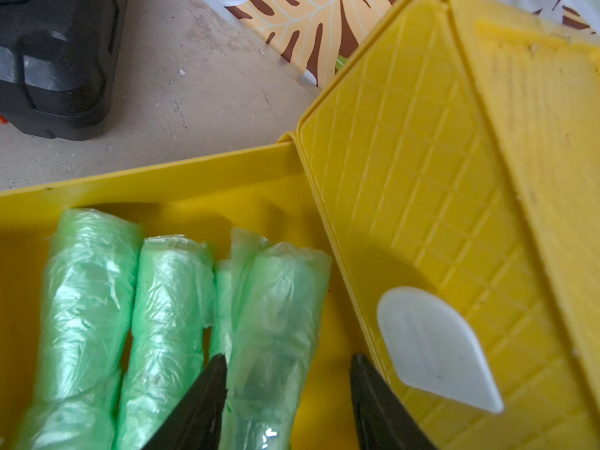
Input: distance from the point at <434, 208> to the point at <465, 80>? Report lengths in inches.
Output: 1.3 in
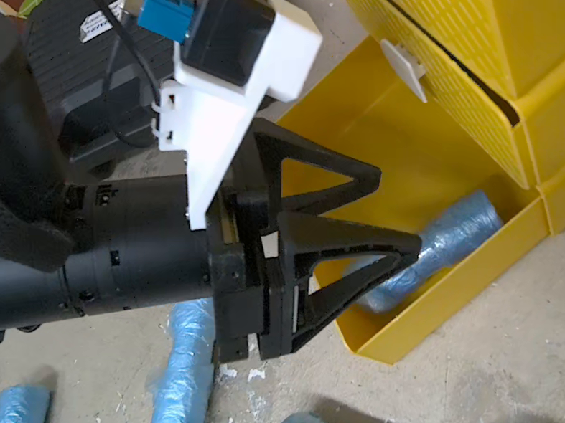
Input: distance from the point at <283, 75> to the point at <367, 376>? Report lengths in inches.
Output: 8.8 in
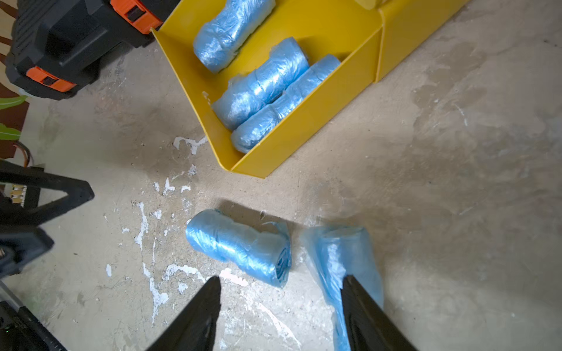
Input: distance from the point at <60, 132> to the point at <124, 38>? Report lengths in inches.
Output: 10.0 in
